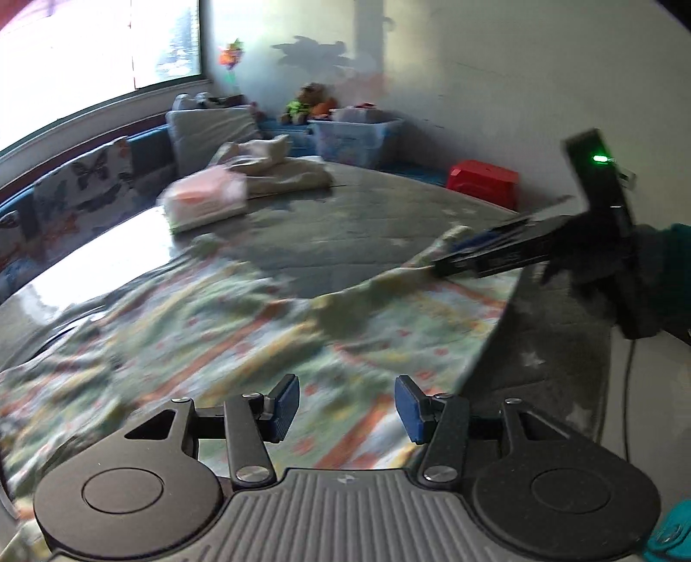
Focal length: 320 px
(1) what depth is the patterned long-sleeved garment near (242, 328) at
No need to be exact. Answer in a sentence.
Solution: The depth is 26 centimeters.
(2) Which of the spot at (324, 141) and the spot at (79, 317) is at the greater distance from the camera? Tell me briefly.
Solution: The spot at (324, 141).
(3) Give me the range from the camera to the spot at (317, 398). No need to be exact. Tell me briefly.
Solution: Depth: 20 centimeters.
